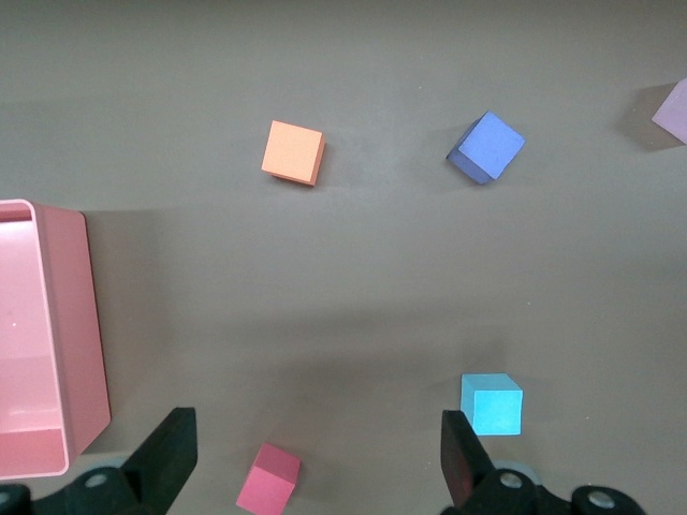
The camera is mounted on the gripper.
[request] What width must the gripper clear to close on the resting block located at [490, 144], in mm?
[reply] 61 millimeters
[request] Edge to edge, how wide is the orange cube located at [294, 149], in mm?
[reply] 65 millimeters
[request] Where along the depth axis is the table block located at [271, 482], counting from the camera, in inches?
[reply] 20.7 inches
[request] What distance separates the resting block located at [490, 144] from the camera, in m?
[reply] 0.488 meters
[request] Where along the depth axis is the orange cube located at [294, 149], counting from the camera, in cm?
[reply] 48.7 centimeters
